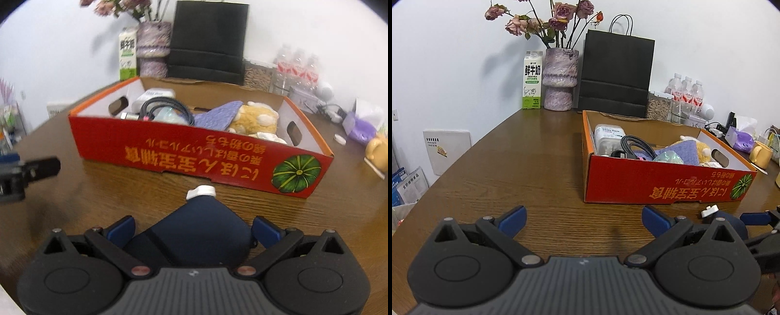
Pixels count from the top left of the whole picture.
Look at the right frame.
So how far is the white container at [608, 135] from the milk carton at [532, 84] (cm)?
44.8
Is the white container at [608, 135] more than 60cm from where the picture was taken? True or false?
false
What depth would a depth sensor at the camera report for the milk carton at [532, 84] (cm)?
62.3
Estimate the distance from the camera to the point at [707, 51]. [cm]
59.2
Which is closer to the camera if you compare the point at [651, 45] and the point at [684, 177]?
point at [684, 177]
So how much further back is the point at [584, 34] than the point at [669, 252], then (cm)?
54.3
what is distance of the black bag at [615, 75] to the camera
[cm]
59.5
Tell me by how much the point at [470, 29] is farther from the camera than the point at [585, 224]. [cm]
35.6
